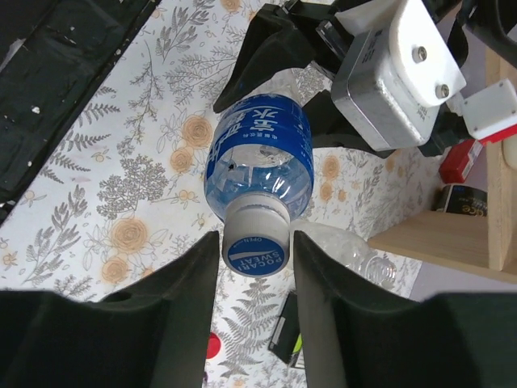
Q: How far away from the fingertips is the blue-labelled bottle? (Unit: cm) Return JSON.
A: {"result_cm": 3}
